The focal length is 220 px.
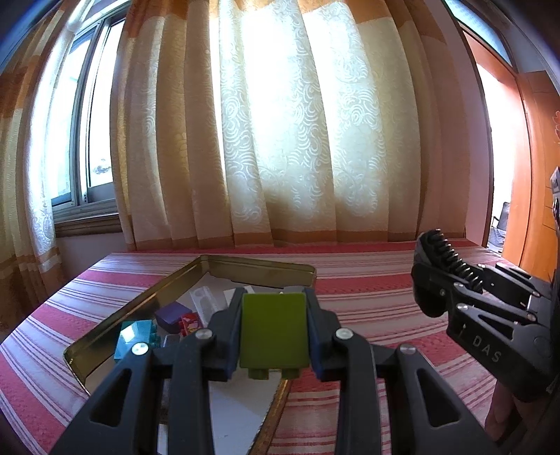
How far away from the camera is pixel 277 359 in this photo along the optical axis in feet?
0.28

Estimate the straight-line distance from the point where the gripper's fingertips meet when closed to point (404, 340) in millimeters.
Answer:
194

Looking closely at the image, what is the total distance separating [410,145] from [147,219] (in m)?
0.72

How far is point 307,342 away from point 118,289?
393 millimetres

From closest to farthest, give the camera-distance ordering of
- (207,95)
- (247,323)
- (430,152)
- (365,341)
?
(365,341), (247,323), (207,95), (430,152)

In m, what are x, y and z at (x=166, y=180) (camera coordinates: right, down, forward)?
(-0.255, -0.140, 0.445)

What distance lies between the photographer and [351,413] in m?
0.04

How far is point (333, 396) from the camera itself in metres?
0.15

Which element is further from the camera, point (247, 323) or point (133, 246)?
point (133, 246)

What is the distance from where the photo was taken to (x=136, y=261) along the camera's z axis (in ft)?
1.47

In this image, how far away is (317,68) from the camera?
1.238 feet

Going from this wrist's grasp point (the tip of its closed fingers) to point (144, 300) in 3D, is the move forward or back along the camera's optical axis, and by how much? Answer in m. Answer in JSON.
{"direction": "forward", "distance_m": 0.099}

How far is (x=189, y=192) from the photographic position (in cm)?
46.9

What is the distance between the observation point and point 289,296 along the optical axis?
0.10m

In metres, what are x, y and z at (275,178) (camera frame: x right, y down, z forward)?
(0.004, -0.146, 0.499)

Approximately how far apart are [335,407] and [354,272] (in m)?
0.28

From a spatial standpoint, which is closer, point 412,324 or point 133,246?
point 412,324

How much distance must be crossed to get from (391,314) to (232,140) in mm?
435

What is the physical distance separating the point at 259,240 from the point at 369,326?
337mm

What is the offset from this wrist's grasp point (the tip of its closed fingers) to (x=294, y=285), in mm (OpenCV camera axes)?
(32, 35, 190)

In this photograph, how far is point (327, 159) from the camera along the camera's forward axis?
0.45 metres

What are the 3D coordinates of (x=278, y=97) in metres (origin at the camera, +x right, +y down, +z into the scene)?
(0.011, -0.328, 0.417)

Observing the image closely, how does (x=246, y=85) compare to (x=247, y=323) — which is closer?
(x=247, y=323)

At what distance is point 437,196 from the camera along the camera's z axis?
476 millimetres

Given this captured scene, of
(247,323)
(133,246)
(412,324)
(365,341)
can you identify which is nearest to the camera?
(365,341)

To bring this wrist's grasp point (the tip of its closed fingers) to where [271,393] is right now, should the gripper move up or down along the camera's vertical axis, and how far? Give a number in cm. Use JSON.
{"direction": "down", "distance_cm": 10.2}

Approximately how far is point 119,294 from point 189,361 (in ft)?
1.17
